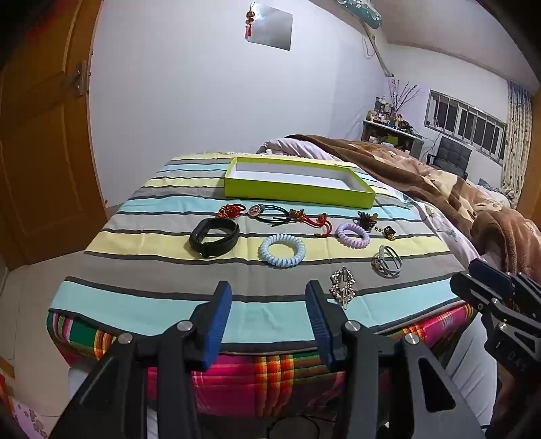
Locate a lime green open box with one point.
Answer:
(298,184)

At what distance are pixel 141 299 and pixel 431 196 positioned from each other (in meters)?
0.92

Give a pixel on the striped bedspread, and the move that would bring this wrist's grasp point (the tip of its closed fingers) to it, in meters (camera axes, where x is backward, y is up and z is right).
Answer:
(142, 297), offset (-0.034, -0.028, -0.118)

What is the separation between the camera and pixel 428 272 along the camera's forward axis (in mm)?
222

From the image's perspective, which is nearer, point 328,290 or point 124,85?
point 328,290

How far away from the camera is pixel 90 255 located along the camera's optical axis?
19.6 centimetres

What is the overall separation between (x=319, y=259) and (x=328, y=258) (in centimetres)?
1.2

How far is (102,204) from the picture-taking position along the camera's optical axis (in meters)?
0.80

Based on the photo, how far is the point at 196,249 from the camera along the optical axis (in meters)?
0.23

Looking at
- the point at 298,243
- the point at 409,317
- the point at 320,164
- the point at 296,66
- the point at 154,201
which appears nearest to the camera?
the point at 409,317

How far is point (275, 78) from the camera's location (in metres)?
1.28

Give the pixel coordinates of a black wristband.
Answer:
(214, 236)

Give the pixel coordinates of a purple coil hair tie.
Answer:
(352,234)

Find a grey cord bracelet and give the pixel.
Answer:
(388, 262)

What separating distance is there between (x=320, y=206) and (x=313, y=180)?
12.4 centimetres

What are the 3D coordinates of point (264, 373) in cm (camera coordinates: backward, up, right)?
(-12.8, -10.5, -0.2)

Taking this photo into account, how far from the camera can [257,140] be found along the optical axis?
4.989ft

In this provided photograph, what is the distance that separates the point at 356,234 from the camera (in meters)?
0.29

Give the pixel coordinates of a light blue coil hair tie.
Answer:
[281, 251]

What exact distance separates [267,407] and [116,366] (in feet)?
0.43

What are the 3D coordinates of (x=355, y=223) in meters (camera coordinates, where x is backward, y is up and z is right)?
(-0.314, 0.013, 0.142)

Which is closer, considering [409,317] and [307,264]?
[409,317]

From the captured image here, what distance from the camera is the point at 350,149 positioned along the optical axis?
2.790ft
